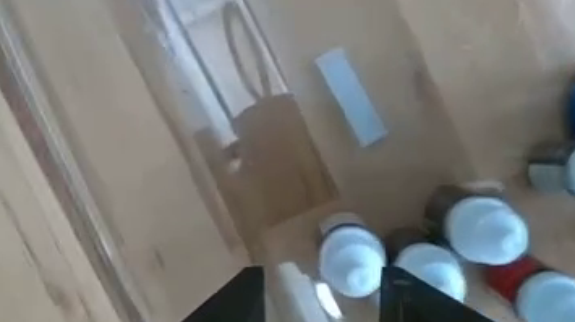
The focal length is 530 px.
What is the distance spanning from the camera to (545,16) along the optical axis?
0.18 metres

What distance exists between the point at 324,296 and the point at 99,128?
96mm

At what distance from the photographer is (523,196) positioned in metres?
0.18

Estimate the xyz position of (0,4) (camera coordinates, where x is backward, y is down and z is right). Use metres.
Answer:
(-0.176, -0.052, -0.096)

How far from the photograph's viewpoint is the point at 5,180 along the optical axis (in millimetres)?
178

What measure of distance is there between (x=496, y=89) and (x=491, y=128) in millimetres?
13

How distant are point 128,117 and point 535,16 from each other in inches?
5.48

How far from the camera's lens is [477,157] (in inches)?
7.04

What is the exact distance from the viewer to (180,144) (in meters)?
0.18

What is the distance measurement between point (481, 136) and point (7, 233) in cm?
16.6

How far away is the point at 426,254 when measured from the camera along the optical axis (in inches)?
5.93

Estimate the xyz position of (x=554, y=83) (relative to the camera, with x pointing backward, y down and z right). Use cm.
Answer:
(-17.8, -2.6, 8.9)

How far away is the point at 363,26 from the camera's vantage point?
177 millimetres

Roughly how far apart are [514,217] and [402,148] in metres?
0.05

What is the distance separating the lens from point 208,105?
17.8cm

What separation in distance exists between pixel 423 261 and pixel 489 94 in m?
0.07

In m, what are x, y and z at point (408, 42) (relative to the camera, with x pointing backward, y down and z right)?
(-0.177, -0.039, 0.040)

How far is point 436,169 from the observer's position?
179 mm
